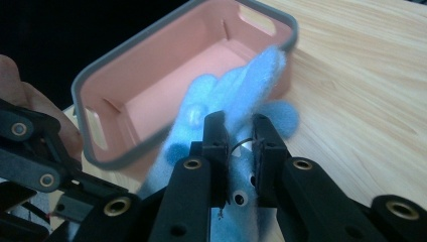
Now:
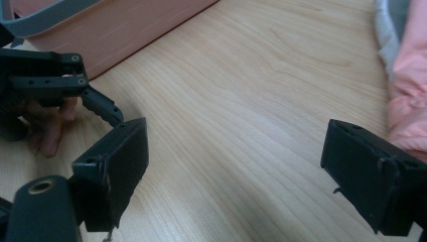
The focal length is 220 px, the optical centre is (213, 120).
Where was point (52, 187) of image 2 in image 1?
on the gripper
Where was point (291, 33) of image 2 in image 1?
[379, 164]
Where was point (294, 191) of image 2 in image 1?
out of view
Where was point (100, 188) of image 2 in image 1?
on the gripper
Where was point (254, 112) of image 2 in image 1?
out of view
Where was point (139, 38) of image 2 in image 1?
hidden
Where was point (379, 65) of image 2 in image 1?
out of view
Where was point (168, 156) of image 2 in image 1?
out of view
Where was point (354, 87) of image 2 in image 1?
out of view
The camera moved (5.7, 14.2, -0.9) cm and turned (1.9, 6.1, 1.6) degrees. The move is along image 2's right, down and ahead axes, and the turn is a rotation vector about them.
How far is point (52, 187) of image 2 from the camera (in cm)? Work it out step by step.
Same point in image 1: it moves with the camera, so can't triangulate
Estimated depth ≈ 5.9 cm
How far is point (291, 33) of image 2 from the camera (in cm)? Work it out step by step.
Same point in image 1: (379, 164)
Lens distortion: small
With the camera's turn undone = (379, 164) rotated by (-1.9, -6.1, -1.6) degrees = (347, 164)
Disparity in y = 164 − 33 = 131 px
Pixels from centre = 164 − 120 = 44 px
Depth = (focal length × move down − pixels from centre × move ahead) / disparity = (220 × 14.2 − 44 × (-0.9)) / 131 = (3124 − (-39.6)) / 131 = 3163.6 / 131 = 24.1 cm
